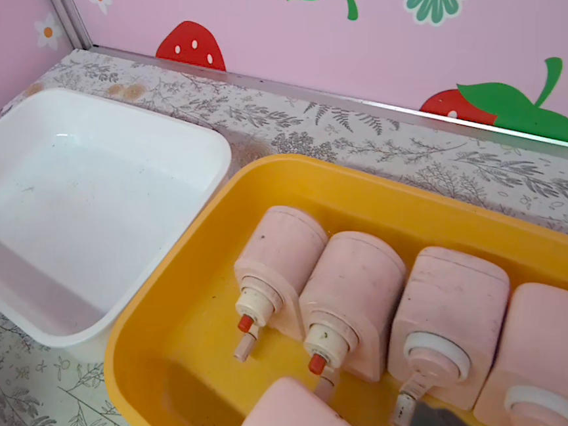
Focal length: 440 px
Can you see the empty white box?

yes

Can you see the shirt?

no

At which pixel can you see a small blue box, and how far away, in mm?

not in the image

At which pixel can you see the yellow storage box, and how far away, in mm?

(119, 346), 313 mm

